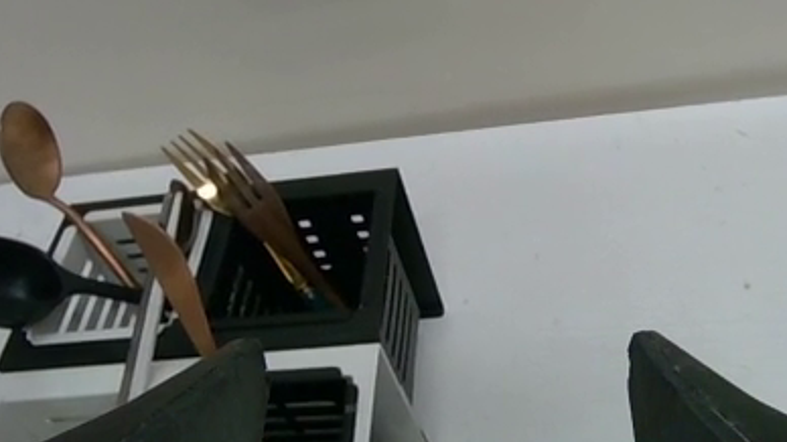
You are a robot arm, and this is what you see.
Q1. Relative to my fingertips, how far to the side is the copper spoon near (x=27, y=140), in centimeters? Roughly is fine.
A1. From here, 23 centimeters to the left.

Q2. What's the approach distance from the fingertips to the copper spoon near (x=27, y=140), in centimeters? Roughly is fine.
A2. Around 23 centimeters to go.

